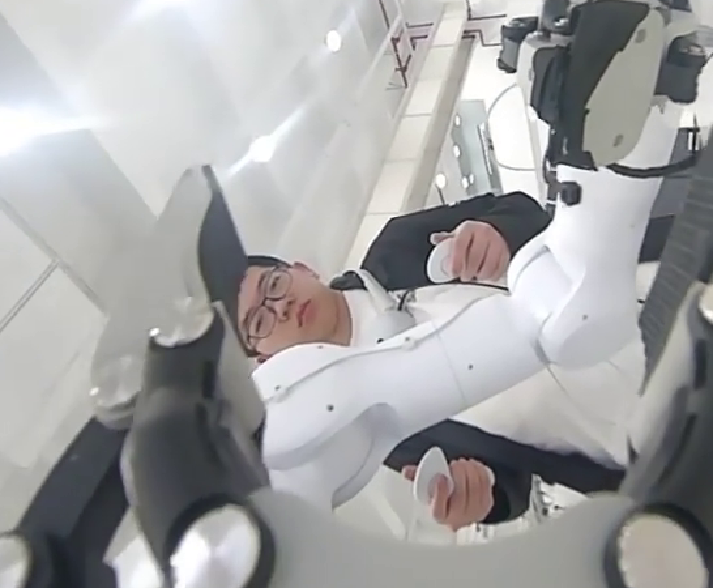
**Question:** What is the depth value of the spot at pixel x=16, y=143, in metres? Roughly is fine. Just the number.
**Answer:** 3.34

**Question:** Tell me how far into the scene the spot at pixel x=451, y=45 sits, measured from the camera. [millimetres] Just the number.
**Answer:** 5936

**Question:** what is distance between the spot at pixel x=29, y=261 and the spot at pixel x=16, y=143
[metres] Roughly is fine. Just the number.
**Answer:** 0.64

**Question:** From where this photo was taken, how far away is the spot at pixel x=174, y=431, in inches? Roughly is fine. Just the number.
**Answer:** 3

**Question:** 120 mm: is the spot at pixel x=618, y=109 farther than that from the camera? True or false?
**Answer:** true

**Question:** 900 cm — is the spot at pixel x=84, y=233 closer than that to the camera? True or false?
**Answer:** true

